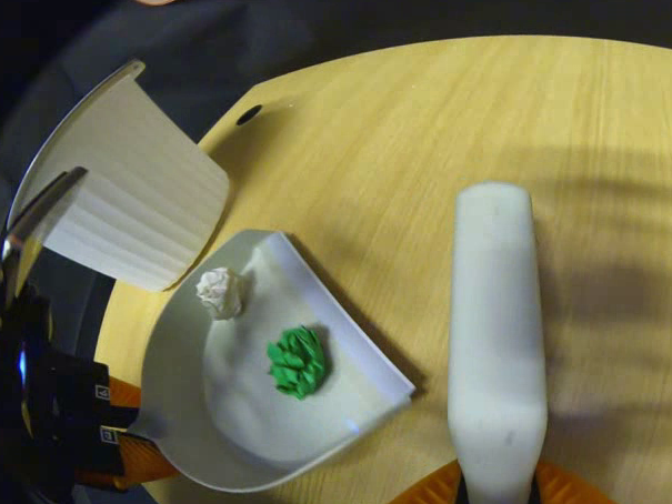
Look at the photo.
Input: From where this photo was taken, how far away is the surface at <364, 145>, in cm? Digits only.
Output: 28.2
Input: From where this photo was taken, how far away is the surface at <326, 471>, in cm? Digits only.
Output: 16.6
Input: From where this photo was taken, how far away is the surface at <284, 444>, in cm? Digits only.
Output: 18.7
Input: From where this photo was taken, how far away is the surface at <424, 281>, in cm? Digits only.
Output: 18.9
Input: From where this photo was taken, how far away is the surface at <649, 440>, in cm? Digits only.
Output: 8.8
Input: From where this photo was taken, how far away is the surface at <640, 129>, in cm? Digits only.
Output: 16.1
